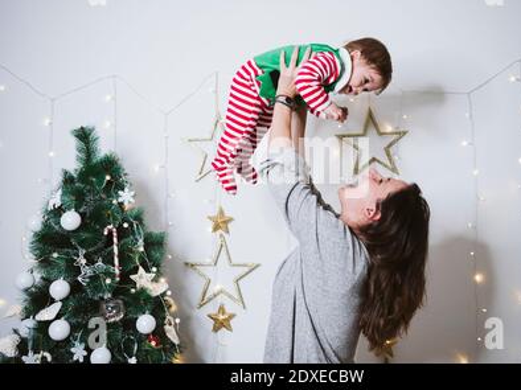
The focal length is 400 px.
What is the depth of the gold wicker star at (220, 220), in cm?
218.8
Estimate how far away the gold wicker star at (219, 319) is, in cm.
217.0
